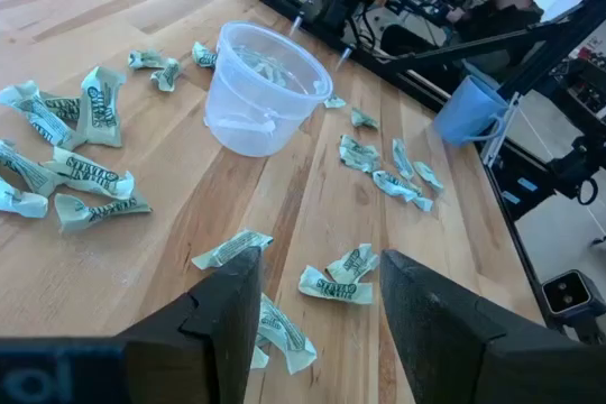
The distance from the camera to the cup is 27.7 cm.
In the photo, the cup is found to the left of the gripper.
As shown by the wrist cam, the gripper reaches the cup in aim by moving up.
